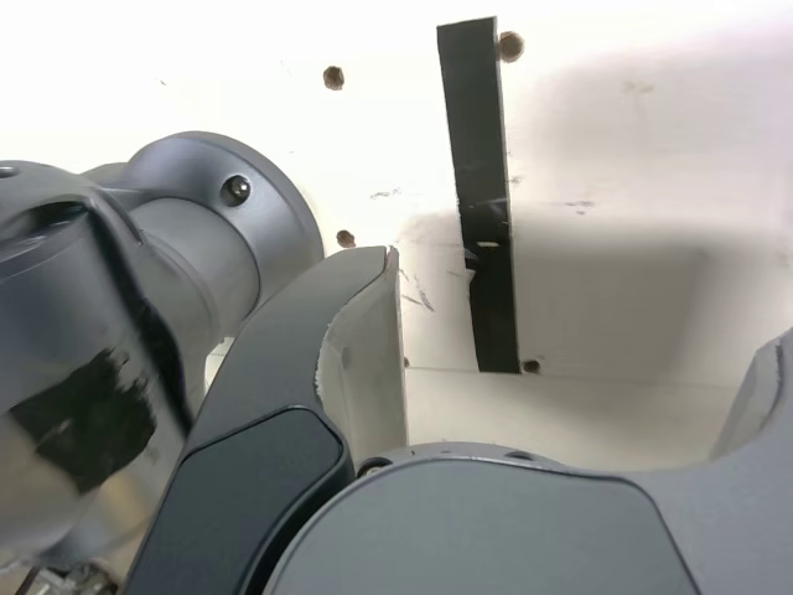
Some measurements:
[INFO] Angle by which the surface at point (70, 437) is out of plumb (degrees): 13°
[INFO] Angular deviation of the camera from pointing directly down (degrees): 37°
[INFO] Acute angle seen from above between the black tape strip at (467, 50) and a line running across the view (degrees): 79°
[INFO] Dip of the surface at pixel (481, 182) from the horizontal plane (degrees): 0°
